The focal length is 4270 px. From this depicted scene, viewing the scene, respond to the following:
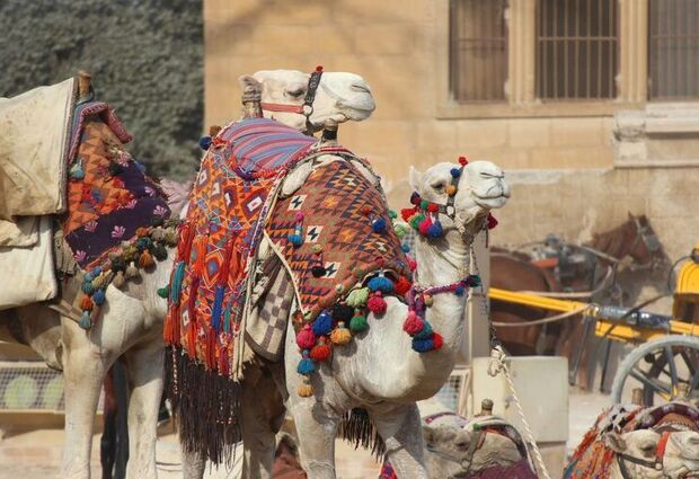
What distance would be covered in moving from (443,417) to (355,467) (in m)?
4.76

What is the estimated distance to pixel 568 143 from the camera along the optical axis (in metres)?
47.4

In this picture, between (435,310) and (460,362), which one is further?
(460,362)

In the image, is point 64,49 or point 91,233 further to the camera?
point 64,49

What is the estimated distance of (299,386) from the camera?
16203 mm

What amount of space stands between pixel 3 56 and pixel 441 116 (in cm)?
770

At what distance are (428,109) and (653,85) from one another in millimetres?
2527

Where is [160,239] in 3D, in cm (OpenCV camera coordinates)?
(-87, 0, 1966)

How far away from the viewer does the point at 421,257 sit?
50.4 ft

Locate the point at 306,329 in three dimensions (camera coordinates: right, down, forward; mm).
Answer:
(-162, 337, 15992)

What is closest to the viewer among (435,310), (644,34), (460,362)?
(435,310)

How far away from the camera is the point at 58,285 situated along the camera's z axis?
19734 millimetres

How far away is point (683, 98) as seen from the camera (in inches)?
1879

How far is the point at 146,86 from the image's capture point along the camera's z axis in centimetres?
5237

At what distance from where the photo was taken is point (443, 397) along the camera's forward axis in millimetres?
26078

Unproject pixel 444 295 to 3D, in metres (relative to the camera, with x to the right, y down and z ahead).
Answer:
(0.34, 0.20, 15.20)

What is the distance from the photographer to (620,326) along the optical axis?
33.0 metres

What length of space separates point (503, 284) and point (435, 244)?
79.9 feet

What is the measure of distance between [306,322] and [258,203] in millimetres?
1333

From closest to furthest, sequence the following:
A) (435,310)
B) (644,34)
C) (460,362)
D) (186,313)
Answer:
(435,310) → (186,313) → (460,362) → (644,34)

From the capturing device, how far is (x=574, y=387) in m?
39.0

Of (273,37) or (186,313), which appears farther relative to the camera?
(273,37)

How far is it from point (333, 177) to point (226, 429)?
198cm
